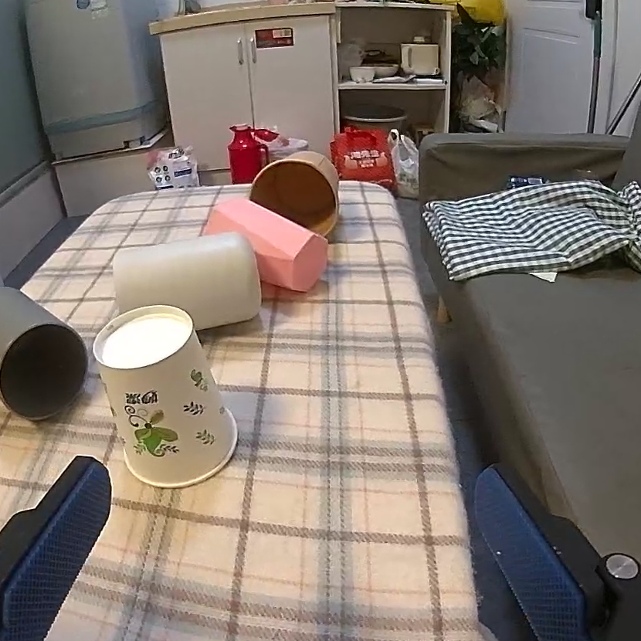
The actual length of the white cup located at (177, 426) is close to 102 mm.
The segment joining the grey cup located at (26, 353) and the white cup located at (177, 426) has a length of 181 mm.
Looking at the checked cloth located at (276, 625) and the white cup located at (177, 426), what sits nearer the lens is the checked cloth.
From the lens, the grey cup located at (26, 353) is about 331 mm away.
